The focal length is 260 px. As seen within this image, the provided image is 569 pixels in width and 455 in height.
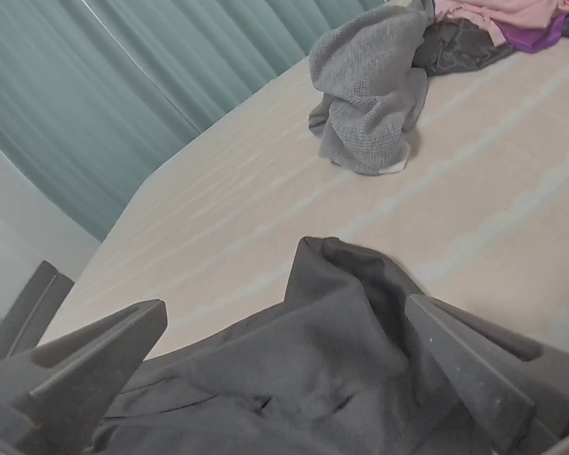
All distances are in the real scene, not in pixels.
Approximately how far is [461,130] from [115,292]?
0.635 meters

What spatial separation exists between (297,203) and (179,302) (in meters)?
0.195

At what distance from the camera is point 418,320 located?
9.0 centimetres

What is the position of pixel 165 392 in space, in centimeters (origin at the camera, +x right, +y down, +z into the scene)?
(-11.1, 16.3, 22.7)

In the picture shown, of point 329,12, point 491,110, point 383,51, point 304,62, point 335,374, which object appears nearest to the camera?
point 335,374

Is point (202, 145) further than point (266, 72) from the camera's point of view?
No

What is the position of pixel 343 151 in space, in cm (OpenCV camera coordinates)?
(6.2, -7.8, 26.3)

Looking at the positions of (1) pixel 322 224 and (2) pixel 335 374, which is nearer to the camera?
(2) pixel 335 374

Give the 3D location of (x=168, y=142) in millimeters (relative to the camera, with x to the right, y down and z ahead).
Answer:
(-759, -533, 1560)

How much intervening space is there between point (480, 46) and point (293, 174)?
0.302 m

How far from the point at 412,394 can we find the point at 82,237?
2.774 m

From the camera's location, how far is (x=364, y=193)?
24.7cm

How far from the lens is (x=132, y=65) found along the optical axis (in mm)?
1199

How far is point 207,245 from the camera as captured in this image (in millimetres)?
376

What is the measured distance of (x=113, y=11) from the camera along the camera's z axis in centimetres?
97.1

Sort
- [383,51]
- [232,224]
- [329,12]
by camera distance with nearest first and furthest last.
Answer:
[383,51] < [232,224] < [329,12]

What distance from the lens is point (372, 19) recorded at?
0.806ft

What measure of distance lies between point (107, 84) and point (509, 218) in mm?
1878

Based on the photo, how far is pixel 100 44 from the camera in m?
1.091

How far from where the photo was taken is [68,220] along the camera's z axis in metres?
2.020

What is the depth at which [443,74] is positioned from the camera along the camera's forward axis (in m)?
0.276

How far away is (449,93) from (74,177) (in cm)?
241.2
